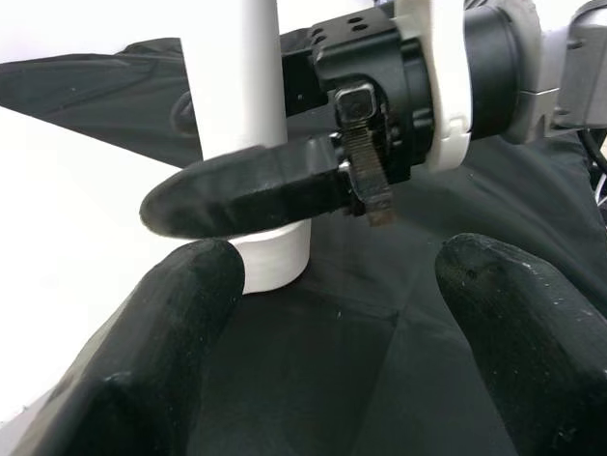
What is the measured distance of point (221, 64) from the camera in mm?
135

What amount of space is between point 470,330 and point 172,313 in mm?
62

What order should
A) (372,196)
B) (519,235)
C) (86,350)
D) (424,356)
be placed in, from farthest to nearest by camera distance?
(519,235) → (424,356) → (372,196) → (86,350)

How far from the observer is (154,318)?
0.06 metres

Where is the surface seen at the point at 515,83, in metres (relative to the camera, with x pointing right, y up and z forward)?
(0.068, 0.046, 0.123)

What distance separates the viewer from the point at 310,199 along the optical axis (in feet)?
0.39

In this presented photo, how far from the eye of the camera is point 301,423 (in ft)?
0.46

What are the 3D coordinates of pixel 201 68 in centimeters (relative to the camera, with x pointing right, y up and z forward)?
(-3.6, 5.7, 13.9)

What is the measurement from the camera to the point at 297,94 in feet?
0.51

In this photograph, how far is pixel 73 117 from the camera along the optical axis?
0.36m

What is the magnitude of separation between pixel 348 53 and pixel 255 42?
0.04m

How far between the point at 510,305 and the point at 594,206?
22.7cm

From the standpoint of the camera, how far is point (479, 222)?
0.23 metres

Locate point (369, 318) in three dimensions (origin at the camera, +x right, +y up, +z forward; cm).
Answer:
(2.9, -4.0, 17.5)

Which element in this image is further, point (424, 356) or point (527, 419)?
point (424, 356)

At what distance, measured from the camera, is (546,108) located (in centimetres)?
12.4

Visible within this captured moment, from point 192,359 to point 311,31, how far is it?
0.415 feet

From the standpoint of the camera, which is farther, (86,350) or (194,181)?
(194,181)

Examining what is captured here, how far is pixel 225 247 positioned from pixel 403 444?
9.3cm

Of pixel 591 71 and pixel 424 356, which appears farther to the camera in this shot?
pixel 424 356

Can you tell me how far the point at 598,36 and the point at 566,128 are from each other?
0.093 feet

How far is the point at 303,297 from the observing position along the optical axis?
0.19 metres

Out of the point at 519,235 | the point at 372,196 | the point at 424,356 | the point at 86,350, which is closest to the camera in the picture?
the point at 86,350
